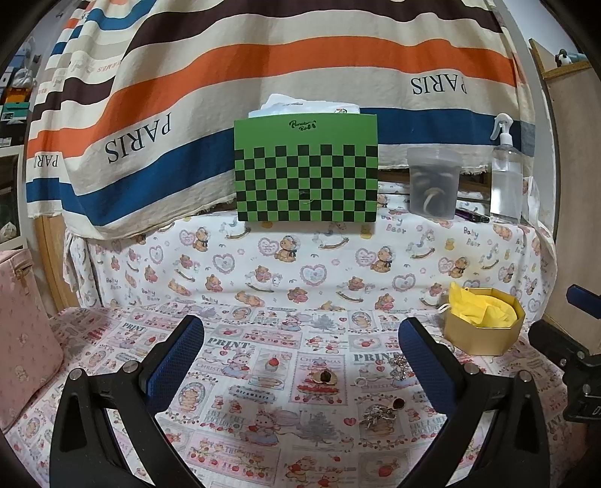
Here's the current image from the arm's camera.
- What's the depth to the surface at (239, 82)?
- 0.278 metres.
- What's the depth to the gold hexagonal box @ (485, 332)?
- 0.190 metres.
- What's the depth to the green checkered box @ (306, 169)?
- 0.258 metres.
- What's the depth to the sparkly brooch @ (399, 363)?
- 0.218 metres.
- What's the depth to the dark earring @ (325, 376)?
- 0.208 metres.
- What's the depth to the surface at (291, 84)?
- 0.315 metres.
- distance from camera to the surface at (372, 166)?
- 0.248 metres.
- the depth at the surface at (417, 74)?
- 0.287 metres.
